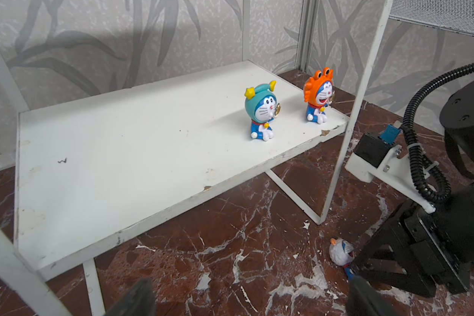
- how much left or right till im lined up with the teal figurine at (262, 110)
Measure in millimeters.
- That's 13 mm right.
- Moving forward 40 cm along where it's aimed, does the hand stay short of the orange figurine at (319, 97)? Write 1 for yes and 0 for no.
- 0
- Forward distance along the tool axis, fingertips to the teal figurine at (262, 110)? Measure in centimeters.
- 15.2 cm more.
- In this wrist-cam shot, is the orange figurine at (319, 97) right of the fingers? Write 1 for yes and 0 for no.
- 1
